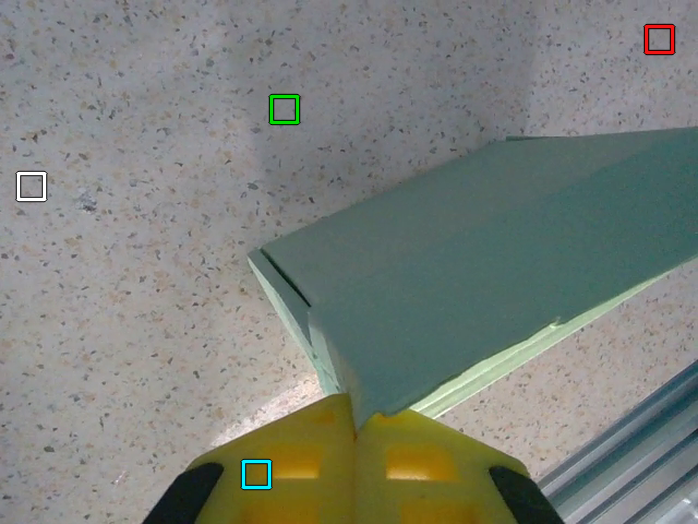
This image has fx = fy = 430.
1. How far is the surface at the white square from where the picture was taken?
~0.18 m.
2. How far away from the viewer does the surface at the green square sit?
~0.20 m.
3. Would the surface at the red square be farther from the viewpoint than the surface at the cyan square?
Yes.
